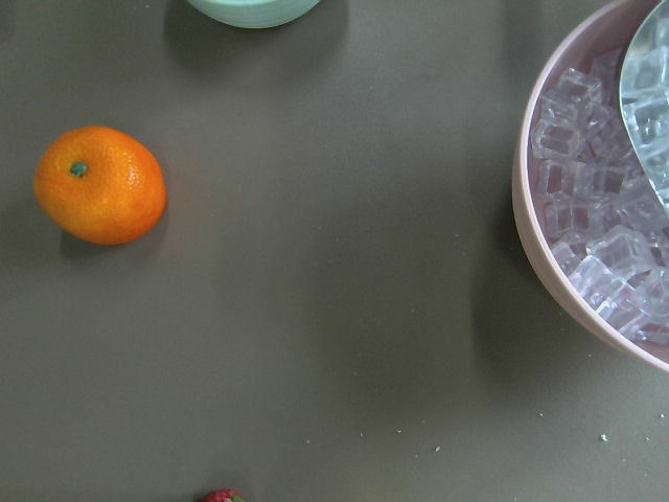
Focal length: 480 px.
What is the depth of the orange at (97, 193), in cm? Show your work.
Actual size ≈ 6.8 cm
Edges: (76, 236), (127, 135)
Size in the image = √((127 - 76)² + (236 - 135)²) = 113 px
Distance = focal length × actual size / size in the image = 480 × 6.8 / 113 = 28.9 cm
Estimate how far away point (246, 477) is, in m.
0.29
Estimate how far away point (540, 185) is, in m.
0.30
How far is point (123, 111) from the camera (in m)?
0.35
